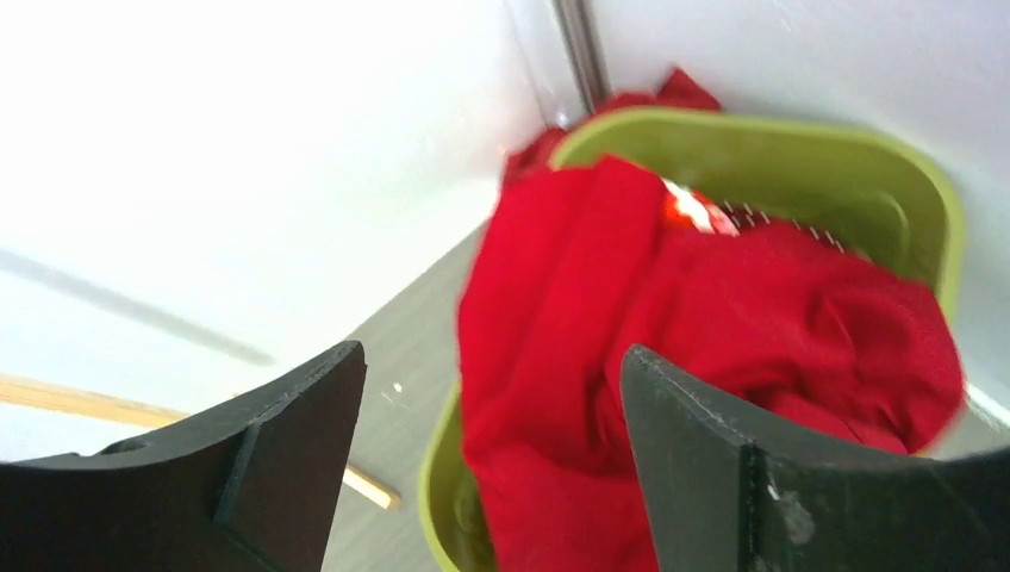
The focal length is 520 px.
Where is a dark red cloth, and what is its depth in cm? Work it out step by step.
Location: (790, 322)
Edge pixels: (463, 415), (892, 275)
Size in the image = √((892 − 463)² + (415 − 275)²) = 451 px
Physical size ≈ 29.4 cm
Depth = focal length × physical size ÷ size in the image = 520 × 29.4 ÷ 451 = 33.9 cm
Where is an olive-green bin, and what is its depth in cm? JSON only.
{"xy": [829, 175], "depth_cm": 38.6}
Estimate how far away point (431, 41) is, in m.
0.48
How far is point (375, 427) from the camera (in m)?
0.58
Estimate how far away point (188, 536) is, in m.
0.07
